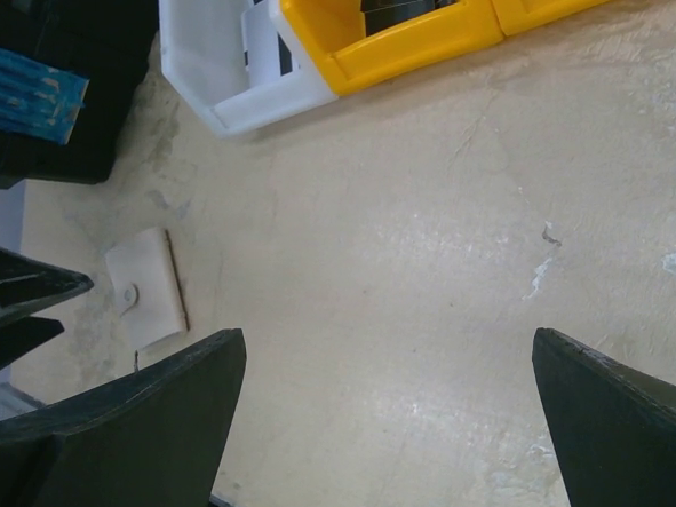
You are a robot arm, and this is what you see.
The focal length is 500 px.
In this picture, how far from the camera is point 200,303? (in m) Number only. 0.47
In this picture, how far from the camera is point 566,185? (in m) Number only. 0.28
In this picture, how far from the camera is point 323,270? (in m) Number only. 0.39
In this picture, how far from the camera is point 491,100? (in m) Number only. 0.31
In this picture, how far from the camera is point 453,180? (in m) Number only. 0.32
